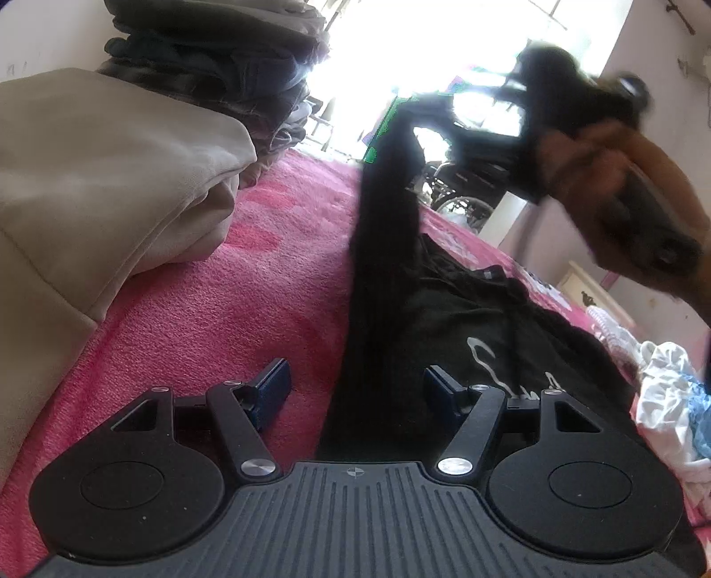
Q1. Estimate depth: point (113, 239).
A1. Maybe 0.090m.

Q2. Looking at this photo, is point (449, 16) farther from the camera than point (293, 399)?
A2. Yes

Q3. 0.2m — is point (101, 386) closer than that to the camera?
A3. Yes

